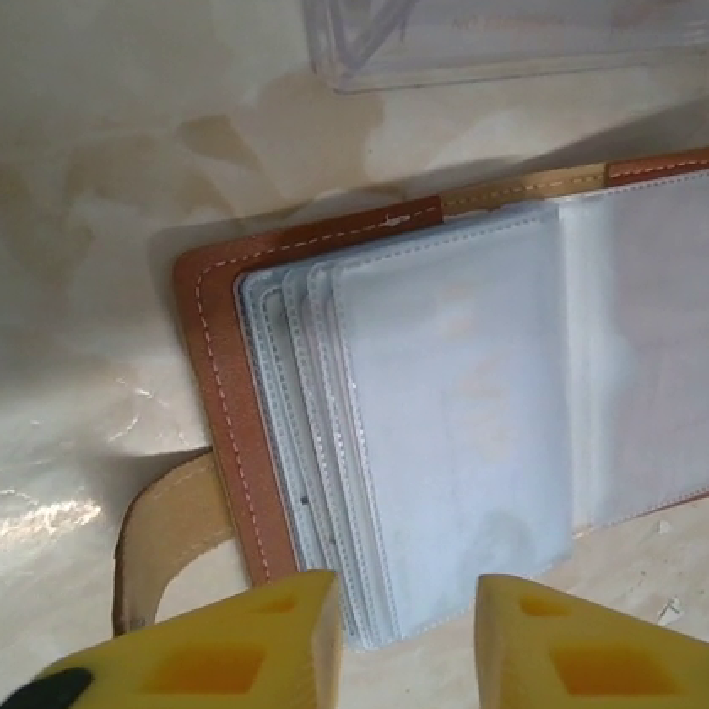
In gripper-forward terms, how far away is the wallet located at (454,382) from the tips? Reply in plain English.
The approach depth from the fingertips to the wallet located at (454,382) is about 0.057 meters.
